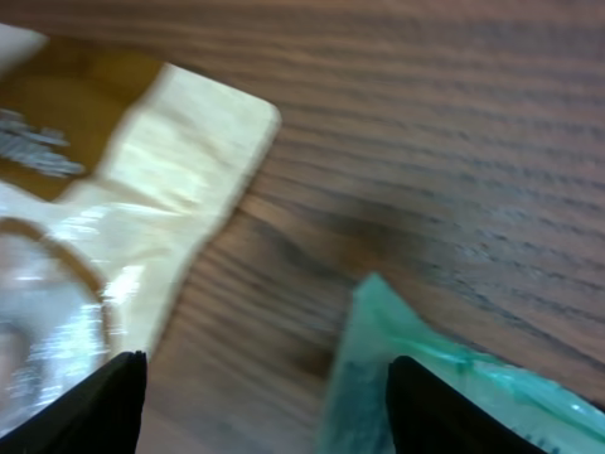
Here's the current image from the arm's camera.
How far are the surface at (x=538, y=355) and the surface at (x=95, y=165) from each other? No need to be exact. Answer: The distance is about 144mm.
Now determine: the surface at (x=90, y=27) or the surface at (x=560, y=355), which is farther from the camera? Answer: The surface at (x=90, y=27) is farther.
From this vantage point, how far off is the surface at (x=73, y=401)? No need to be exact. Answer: Looks like 66mm.
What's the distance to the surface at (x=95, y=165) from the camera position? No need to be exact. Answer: It's 127mm away.
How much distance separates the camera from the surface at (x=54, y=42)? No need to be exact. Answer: The surface at (x=54, y=42) sits about 160mm away.
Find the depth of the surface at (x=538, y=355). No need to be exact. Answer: Close to 119mm.
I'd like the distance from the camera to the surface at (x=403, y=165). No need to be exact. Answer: That's 131mm.
